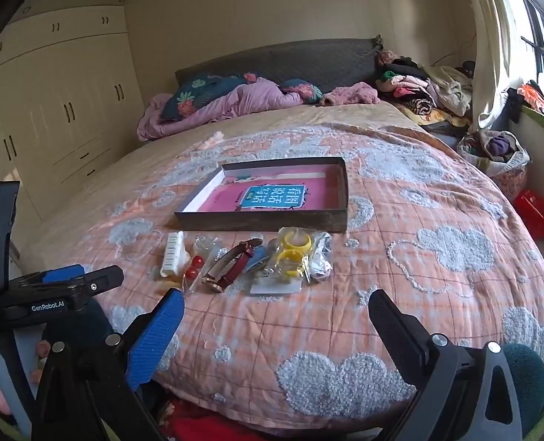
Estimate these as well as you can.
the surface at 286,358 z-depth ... 21 centimetres
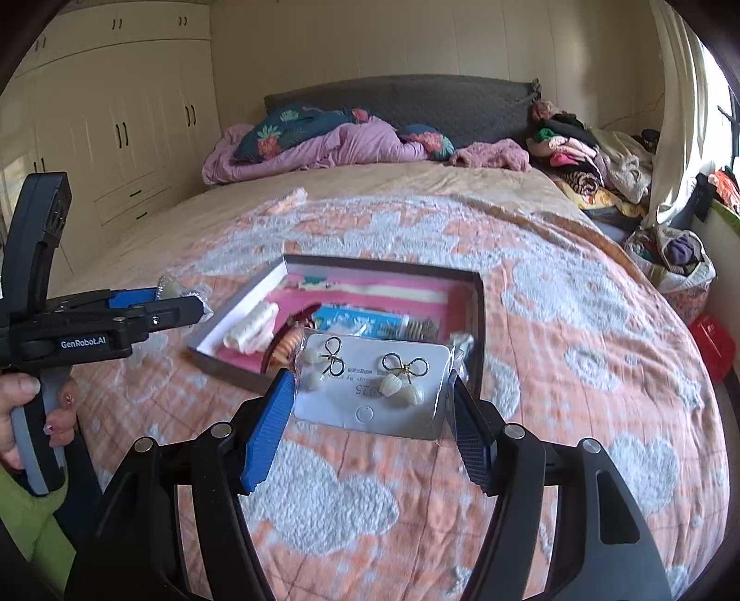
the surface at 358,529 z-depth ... 16 centimetres
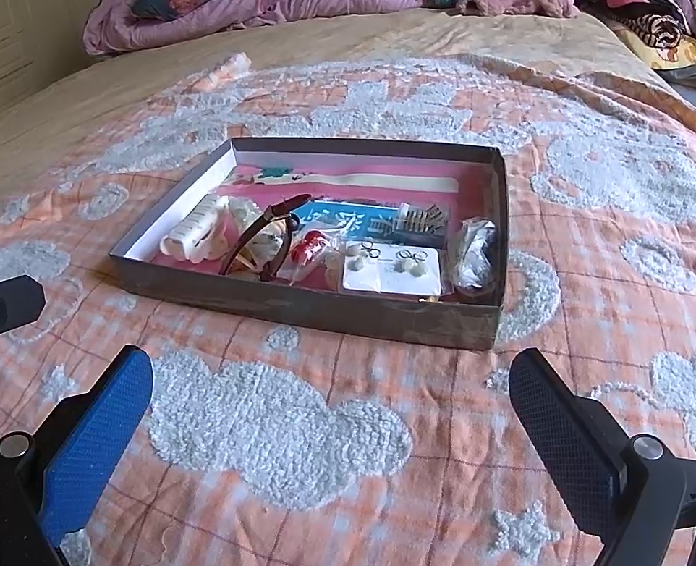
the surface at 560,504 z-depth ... 19 centimetres
